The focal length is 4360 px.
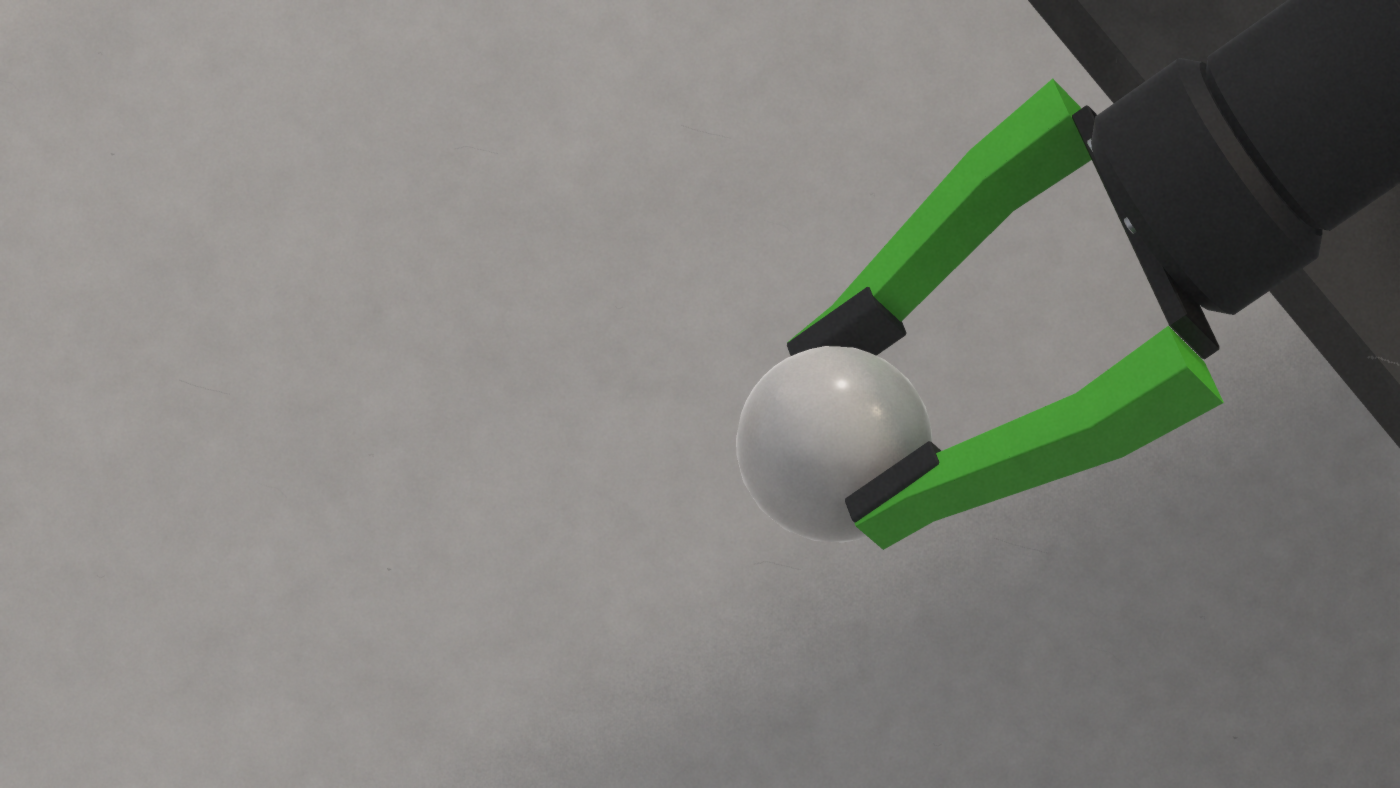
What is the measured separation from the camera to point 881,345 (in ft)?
4.19

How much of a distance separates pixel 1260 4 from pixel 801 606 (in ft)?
2.19

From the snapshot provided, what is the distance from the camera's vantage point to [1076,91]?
229.6 cm

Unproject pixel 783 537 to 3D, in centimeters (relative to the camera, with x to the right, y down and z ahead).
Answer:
(4.1, 7.1, 215.4)

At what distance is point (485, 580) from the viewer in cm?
214.5

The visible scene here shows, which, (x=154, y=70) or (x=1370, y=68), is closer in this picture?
(x=1370, y=68)

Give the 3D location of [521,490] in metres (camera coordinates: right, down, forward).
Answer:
(-0.089, 0.048, 2.172)

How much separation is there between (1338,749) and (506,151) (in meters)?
0.54

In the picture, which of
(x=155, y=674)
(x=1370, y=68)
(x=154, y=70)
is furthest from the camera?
(x=154, y=70)

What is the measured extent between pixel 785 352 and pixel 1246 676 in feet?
0.95

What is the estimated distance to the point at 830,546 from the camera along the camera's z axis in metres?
2.15

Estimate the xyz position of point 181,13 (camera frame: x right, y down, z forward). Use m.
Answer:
(-0.278, -0.204, 2.339)

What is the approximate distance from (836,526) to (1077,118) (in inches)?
5.38

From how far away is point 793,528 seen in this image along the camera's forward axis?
1.25m

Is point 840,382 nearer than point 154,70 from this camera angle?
Yes

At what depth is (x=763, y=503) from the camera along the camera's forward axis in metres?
1.25

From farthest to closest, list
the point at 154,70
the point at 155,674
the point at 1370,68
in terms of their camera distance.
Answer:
1. the point at 154,70
2. the point at 155,674
3. the point at 1370,68

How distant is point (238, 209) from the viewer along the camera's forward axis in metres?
2.27

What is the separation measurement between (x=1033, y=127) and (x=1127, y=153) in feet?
0.22

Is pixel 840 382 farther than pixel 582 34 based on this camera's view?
No

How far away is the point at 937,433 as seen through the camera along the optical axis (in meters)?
2.18

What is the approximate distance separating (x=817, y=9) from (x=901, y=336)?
106.9cm

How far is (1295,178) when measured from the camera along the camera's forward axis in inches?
46.92
